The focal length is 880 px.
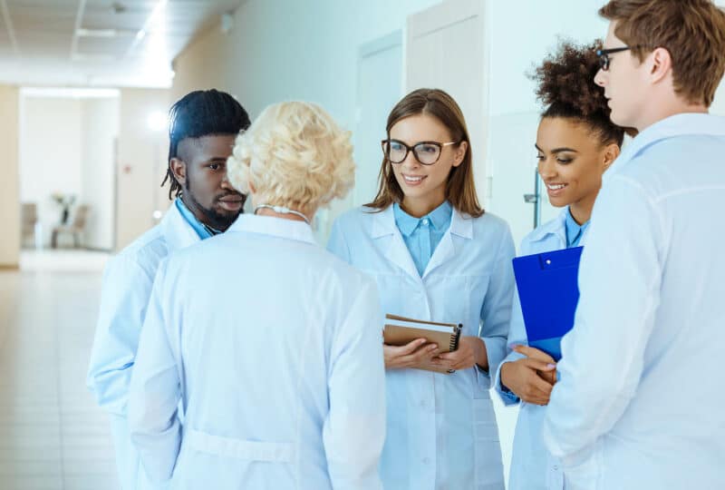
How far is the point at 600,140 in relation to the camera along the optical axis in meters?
2.07

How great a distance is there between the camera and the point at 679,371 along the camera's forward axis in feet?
4.79

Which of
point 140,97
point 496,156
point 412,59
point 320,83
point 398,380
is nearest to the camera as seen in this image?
point 398,380

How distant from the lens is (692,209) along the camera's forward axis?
142 centimetres

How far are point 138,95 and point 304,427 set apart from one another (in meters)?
18.0

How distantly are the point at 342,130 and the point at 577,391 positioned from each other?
624 mm

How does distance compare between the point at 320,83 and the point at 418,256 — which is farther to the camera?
the point at 320,83

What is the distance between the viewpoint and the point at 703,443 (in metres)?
1.47

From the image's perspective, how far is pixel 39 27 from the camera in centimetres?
1078

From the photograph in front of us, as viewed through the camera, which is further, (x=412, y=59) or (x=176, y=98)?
(x=176, y=98)

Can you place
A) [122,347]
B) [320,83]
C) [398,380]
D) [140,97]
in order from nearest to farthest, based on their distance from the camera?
[122,347]
[398,380]
[320,83]
[140,97]

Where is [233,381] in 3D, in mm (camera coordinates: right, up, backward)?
(-223, -235, -1511)

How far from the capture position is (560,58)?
6.90 feet

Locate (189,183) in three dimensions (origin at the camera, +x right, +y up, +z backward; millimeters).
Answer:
(-391, 139, -1984)

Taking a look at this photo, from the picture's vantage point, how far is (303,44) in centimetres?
720

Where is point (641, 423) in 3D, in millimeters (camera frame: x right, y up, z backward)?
(474, -303, -1491)

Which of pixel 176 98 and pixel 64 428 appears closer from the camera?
pixel 64 428

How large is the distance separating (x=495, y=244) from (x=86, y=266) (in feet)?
53.3

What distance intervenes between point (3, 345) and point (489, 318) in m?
7.10

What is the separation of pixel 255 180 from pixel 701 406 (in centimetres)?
86

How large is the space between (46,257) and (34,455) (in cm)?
1599

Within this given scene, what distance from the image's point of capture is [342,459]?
1.52 meters

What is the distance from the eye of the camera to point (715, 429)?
1.46 metres
